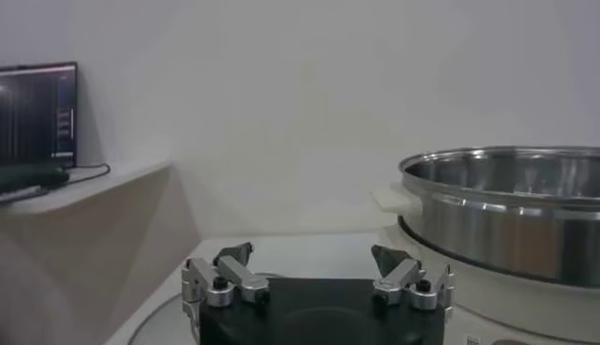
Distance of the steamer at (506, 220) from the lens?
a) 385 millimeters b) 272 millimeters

b

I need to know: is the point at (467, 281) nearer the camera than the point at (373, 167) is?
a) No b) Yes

b

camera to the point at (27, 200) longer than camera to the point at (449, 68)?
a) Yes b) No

b

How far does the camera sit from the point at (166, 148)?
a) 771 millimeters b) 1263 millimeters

a

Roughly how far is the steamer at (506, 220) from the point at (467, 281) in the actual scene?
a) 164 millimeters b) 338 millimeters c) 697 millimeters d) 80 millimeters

d

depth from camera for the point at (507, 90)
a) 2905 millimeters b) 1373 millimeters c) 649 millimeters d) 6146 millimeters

c

